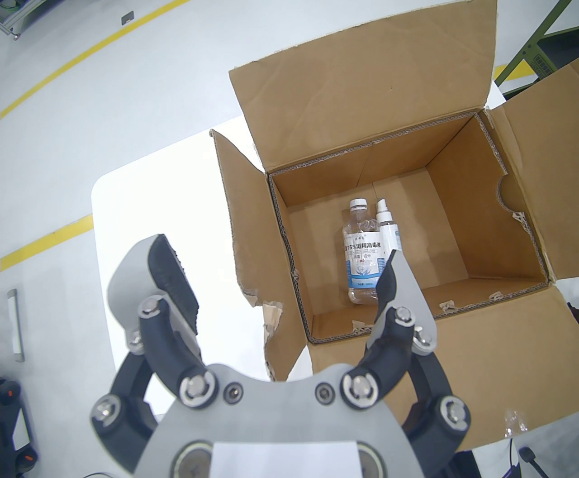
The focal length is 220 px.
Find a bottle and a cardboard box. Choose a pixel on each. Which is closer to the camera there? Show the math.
Bottle: pixel (364, 256), depth: about 35.3 cm
Cardboard box: pixel (374, 110), depth: about 26.1 cm
Comparison: 26.1 < 35.3
Closer to the camera: cardboard box
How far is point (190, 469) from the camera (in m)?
0.05
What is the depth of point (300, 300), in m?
0.28
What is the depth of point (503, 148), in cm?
25.0
